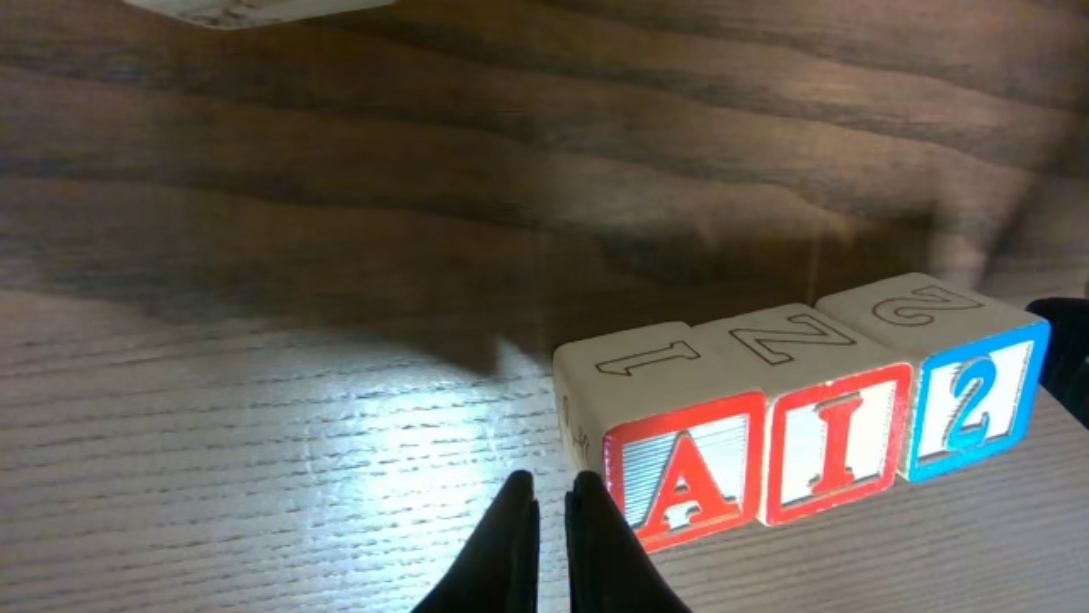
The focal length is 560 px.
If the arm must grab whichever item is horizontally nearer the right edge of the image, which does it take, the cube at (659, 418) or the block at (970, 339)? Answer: the block
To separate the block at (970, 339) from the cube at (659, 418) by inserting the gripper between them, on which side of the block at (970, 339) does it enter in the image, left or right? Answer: left
